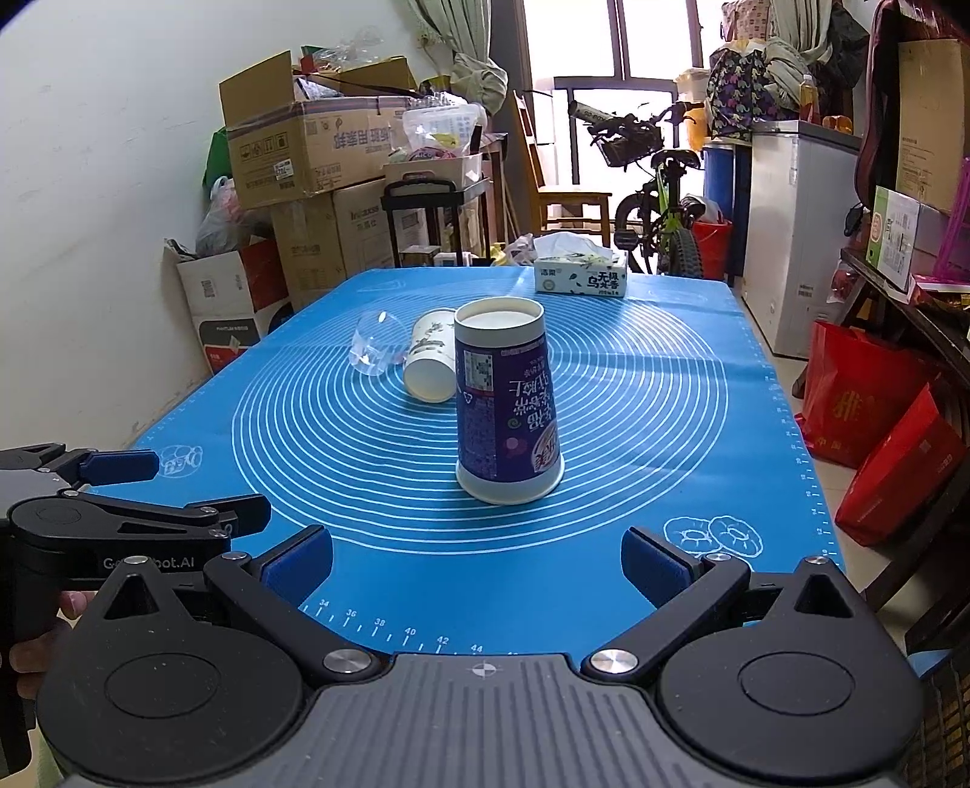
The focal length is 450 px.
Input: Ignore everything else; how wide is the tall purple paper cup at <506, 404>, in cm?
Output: about 6.2 centimetres
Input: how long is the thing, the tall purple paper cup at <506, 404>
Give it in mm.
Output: about 137 millimetres
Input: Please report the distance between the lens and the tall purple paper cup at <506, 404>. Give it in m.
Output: about 0.269 metres
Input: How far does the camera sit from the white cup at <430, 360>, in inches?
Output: about 15.3 inches
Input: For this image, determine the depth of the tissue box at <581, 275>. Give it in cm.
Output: about 60.1 centimetres
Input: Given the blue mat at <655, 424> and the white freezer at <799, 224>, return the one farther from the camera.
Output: the white freezer
